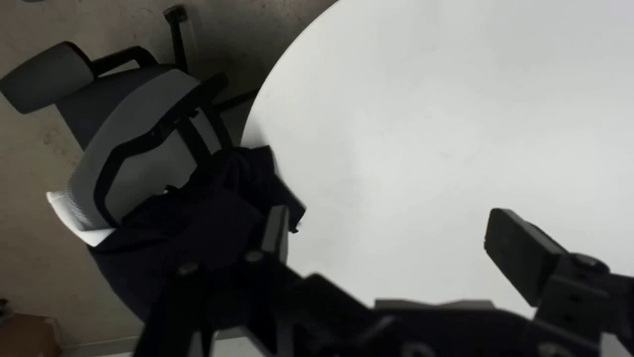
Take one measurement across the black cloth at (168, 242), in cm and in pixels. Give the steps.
Real span ≈ 32.7 cm
Endpoints: (106, 279), (278, 178)
Span in pixels = √((278 - 106)² + (279 - 178)²) = 199 px
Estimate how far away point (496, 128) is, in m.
0.619
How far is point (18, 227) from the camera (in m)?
2.003
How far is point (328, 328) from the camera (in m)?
0.081
